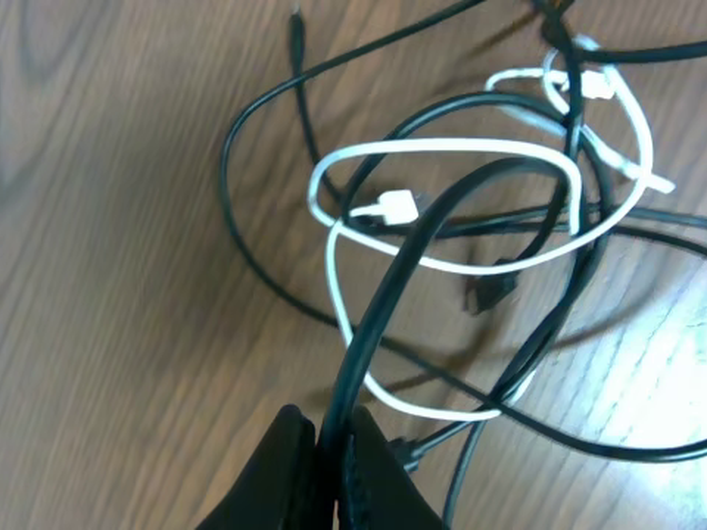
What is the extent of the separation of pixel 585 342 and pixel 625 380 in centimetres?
2.4

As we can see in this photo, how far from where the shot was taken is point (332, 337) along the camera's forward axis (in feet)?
0.878

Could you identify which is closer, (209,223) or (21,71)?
(209,223)

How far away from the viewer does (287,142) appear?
276 mm

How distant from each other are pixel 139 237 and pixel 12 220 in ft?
0.368

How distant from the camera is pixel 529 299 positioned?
242mm

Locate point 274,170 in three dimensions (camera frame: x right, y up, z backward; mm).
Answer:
(-47, 56, -278)

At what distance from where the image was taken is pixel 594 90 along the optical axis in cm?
23.6

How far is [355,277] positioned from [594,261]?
118 mm

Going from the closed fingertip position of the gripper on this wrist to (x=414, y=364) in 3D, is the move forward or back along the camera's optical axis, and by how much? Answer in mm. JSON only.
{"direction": "forward", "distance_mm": 160}

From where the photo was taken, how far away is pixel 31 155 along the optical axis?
0.326 m

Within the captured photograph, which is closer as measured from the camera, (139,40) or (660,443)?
(660,443)

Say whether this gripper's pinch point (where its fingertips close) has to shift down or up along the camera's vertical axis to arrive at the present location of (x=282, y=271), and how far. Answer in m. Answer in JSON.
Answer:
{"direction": "up", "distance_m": 0.030}

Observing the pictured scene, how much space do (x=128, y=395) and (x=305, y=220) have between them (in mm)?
164

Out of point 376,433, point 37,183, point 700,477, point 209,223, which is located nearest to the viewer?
point 376,433

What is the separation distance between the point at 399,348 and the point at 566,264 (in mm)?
93

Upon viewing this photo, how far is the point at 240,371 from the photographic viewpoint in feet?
0.923

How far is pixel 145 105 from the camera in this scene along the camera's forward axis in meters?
0.302

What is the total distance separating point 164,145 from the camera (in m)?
0.297

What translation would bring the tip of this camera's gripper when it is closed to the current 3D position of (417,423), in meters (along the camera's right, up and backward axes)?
(0.040, -0.050, -0.160)

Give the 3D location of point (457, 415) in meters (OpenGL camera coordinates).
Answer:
(0.052, -0.076, -0.245)

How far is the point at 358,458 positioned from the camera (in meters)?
0.071

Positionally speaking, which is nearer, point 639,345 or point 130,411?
point 639,345

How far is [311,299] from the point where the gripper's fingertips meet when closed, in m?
0.177

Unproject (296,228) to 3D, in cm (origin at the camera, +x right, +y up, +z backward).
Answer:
(-3.3, 2.1, -27.4)

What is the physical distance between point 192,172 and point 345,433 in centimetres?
24.7

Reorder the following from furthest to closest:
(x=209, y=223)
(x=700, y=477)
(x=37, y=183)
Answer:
1. (x=37, y=183)
2. (x=209, y=223)
3. (x=700, y=477)
